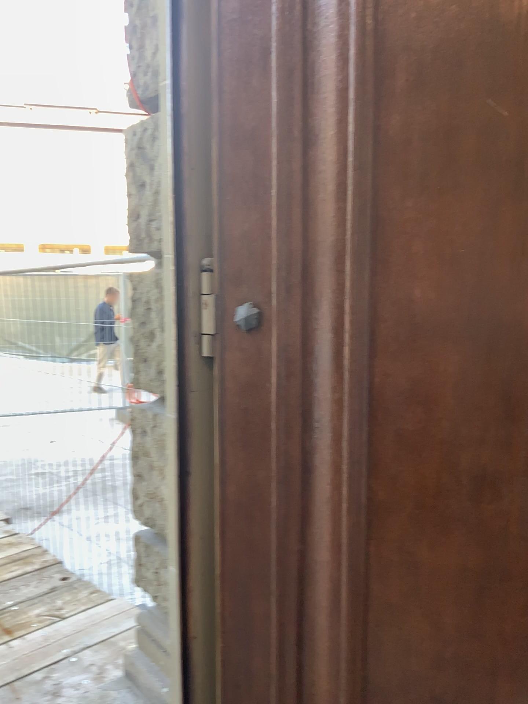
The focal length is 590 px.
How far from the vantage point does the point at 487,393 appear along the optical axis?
44.4 inches

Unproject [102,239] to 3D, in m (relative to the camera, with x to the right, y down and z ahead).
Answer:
(-0.82, -0.53, 2.97)

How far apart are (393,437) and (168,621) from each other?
3.44ft

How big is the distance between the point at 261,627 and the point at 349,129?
3.63 feet

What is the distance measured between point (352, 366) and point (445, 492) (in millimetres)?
313

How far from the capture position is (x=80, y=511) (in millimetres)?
4668

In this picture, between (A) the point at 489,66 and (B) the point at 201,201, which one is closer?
(A) the point at 489,66

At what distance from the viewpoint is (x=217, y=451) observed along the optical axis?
1357 millimetres

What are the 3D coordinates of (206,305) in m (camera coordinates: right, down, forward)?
(-0.13, -0.09, 1.36)

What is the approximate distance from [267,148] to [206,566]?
3.23ft

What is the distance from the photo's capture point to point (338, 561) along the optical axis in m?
1.25

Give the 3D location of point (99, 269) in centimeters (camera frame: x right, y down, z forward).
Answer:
(-80, -37, 288)

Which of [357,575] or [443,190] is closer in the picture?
[443,190]

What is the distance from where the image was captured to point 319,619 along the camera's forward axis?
1.31 metres

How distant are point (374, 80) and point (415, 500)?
840 millimetres

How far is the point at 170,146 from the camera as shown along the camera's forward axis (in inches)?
54.1

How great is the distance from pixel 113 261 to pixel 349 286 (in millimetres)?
1935

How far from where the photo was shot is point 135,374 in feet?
7.05

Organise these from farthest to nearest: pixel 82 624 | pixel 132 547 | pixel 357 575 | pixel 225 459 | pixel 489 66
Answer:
pixel 82 624 > pixel 132 547 > pixel 225 459 > pixel 357 575 > pixel 489 66

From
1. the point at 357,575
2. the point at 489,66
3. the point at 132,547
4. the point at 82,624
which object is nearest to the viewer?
the point at 489,66

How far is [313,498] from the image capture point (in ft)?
4.22

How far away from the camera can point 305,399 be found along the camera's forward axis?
1279mm

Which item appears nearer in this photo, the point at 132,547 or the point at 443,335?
the point at 443,335
